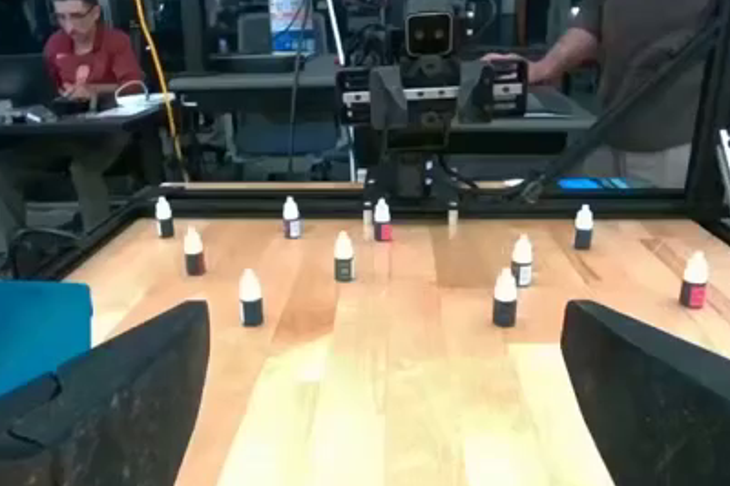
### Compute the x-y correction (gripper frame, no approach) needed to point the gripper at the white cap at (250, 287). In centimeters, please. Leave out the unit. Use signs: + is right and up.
[-8.7, -16.8]

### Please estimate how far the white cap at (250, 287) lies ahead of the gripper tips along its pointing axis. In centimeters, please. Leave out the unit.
35.8

